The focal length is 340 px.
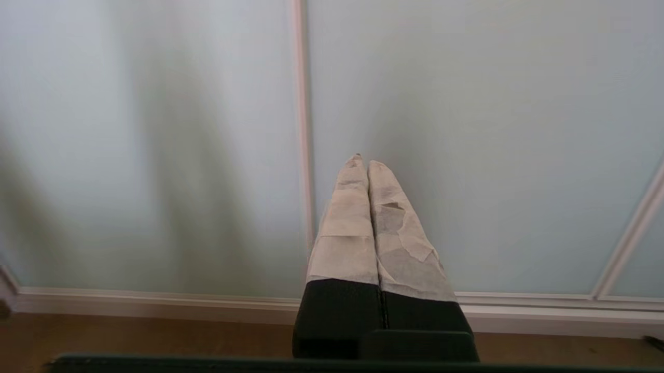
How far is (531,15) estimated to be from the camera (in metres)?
0.56

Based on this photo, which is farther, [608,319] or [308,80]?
[608,319]

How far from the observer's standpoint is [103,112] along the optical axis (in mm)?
690

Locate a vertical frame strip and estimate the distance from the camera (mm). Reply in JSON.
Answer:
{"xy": [301, 129], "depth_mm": 677}

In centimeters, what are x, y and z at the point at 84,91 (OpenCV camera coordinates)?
(-49.5, -19.2, 65.9)

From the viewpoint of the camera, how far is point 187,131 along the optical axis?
0.70 m

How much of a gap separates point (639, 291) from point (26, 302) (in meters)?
1.66

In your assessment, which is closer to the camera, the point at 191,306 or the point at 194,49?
the point at 194,49

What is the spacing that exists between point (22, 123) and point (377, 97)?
29.80 inches

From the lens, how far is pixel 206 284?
0.92 m

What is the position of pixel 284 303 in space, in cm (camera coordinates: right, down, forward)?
(-13.4, 31.4, 90.6)

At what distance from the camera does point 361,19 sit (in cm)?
57.5

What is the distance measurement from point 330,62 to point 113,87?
0.43 meters

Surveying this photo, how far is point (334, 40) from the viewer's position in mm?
595

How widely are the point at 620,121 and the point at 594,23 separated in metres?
0.20

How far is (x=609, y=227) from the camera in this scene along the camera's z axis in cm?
75.2

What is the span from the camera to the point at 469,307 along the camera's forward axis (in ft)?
2.86
